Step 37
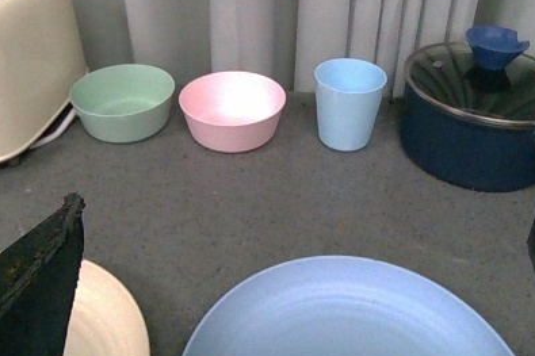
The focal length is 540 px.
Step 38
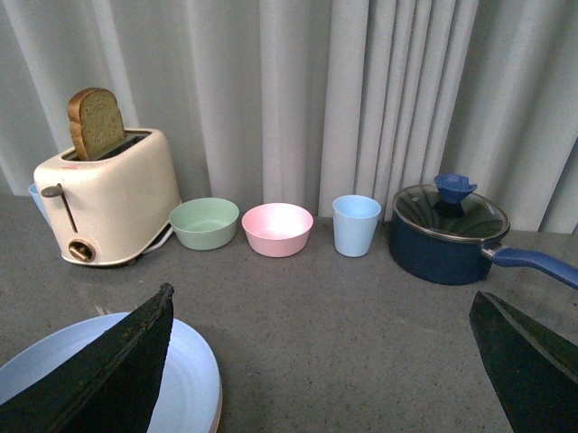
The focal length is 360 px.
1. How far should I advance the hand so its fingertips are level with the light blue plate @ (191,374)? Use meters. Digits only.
0.164
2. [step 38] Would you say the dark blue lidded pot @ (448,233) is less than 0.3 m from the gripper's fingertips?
no
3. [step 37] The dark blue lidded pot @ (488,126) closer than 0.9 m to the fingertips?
yes
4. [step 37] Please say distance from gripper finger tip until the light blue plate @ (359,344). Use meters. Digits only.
0.327
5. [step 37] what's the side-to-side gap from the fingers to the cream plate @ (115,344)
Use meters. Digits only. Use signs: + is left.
0.105
